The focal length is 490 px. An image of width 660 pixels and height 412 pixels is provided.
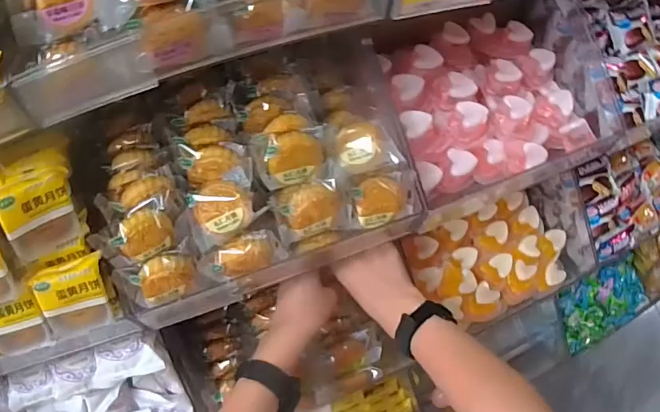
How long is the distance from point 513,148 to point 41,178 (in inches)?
19.80

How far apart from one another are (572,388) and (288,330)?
1.316 meters

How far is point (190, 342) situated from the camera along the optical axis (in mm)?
611

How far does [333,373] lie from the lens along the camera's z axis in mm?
595

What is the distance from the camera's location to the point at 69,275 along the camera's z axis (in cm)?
38.2

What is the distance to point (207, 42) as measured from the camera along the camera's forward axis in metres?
0.349

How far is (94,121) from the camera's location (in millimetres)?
430

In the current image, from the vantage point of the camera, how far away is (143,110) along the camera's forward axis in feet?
1.443

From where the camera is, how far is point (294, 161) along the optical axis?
0.449 metres

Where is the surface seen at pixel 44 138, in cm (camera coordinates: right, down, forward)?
(-25.9, -6.0, 39.1)

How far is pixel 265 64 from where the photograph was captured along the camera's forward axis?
1.628 ft

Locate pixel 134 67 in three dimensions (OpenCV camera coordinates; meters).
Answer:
(-0.147, -0.104, 0.339)

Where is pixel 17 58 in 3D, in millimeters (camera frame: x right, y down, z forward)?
(-228, -107, 294)

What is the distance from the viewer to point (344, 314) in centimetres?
63.5
